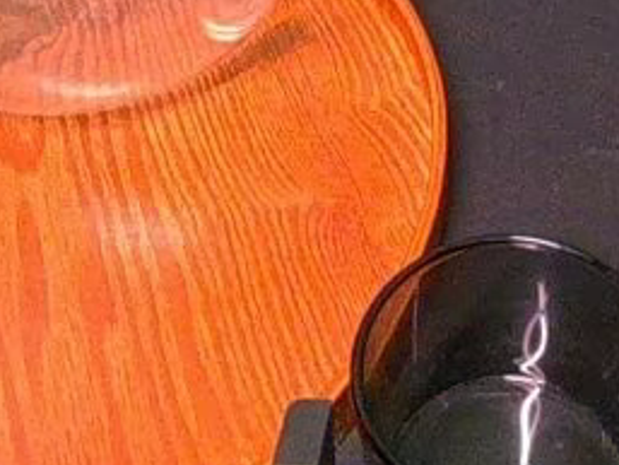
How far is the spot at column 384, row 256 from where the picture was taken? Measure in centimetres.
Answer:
28.3 centimetres
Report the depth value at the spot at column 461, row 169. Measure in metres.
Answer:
0.305 metres
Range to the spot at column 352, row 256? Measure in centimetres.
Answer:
28.5 centimetres
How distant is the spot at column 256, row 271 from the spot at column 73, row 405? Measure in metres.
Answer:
0.060 metres
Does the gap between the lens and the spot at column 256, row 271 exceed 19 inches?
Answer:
No
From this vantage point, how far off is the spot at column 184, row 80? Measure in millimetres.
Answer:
322 millimetres
